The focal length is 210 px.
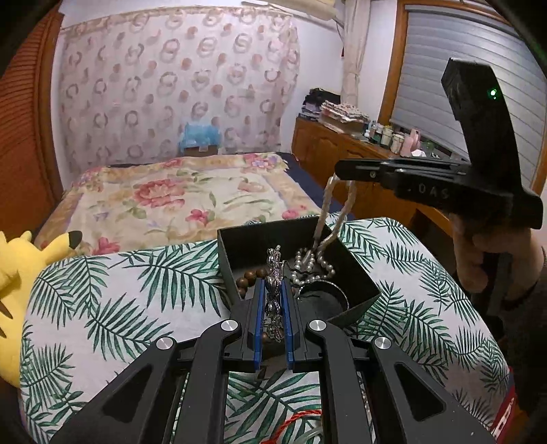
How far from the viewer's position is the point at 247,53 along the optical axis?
1.375 meters

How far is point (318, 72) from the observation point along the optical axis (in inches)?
66.60

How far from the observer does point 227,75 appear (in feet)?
4.816

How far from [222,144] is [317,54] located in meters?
1.409

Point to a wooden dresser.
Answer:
(345, 153)

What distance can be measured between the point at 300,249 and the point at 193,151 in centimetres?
168.9

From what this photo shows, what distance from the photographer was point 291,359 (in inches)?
2.66

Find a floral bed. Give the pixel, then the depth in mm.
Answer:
[184, 195], 891 mm

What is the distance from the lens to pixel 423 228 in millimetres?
1172

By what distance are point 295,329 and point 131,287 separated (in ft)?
0.695

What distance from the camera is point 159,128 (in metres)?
1.512

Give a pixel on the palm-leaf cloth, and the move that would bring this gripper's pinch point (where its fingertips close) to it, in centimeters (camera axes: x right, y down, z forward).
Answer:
[112, 293], offset (-18.6, 3.6, 5.3)

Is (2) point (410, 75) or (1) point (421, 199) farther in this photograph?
(2) point (410, 75)

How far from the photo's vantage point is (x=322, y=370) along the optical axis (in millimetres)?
61

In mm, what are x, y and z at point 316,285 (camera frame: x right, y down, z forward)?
(50, 61, 238)

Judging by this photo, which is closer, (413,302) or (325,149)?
(413,302)

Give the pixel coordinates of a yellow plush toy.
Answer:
(20, 270)

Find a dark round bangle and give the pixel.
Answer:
(324,300)

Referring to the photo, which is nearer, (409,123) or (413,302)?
(413,302)

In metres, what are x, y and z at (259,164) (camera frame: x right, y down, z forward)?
(-0.087, -0.427, 1.277)

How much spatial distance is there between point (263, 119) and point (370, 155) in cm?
110.1

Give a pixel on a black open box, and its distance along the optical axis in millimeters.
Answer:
[355,270], 210 millimeters

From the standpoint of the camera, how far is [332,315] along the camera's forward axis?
215mm
